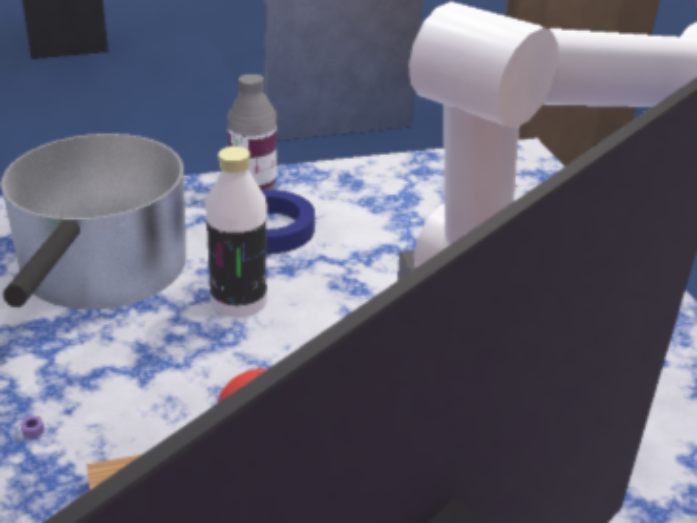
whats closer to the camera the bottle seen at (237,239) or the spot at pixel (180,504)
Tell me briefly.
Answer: Going with the spot at pixel (180,504).
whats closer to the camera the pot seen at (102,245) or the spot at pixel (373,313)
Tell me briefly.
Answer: Going with the spot at pixel (373,313).
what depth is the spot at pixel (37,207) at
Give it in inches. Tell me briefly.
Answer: That's 43.3 inches.
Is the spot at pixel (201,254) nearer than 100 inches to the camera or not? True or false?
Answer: true
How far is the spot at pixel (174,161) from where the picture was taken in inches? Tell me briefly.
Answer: Looks like 42.4 inches.
